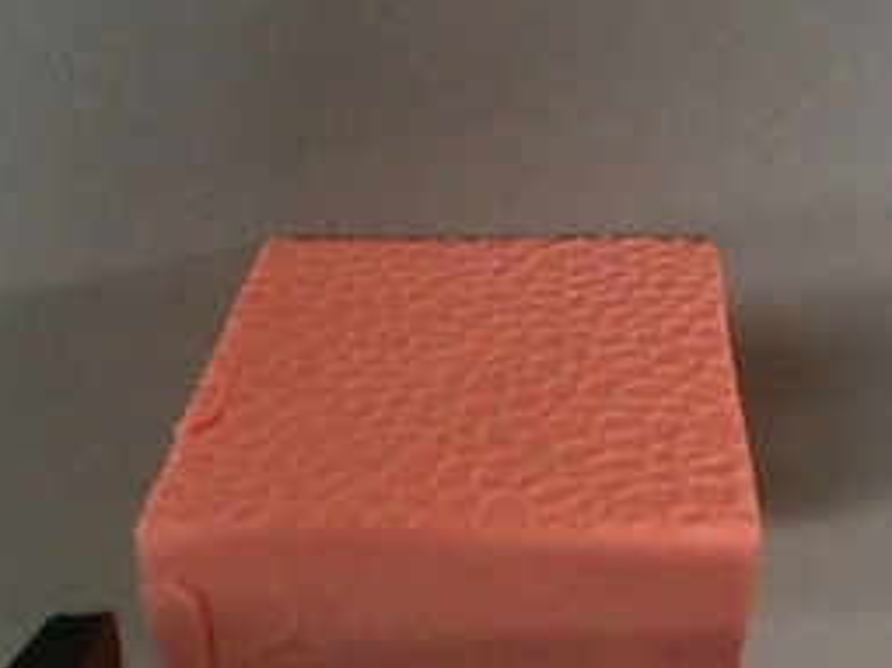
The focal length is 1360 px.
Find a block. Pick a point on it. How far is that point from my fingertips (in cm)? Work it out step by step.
Where the fingertips would meet: at (524, 634), depth ≈ 16.4 cm
Block: at (452, 522), depth ≈ 13.3 cm
Forward = object depth − fingertip depth = 13.3 − 16.4 = -3.1 cm
Right of the fingertips ≈ -0.5 cm
Down from the fingertips ≈ -2.2 cm
Straight-line distance = √(forward² + right² + down²) = √((-3.1)² + (-0.5)² + (-2.2)²) = 3.8 cm
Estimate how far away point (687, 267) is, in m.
0.178
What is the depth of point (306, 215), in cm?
18.2
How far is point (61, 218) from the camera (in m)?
0.181
